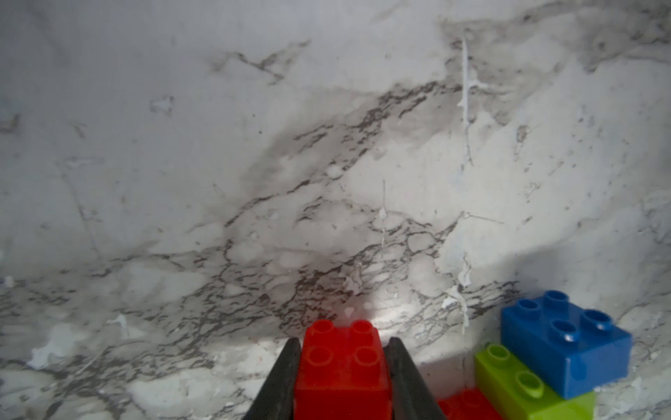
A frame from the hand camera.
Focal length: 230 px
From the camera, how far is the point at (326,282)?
roughly 10.4 cm
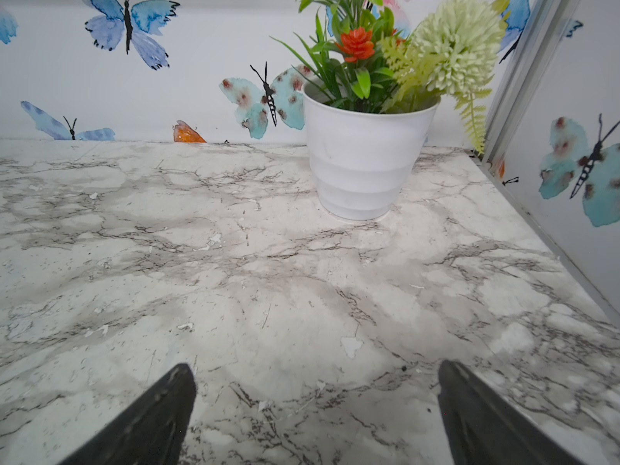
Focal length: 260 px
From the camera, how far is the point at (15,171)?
roughly 35.2 cm
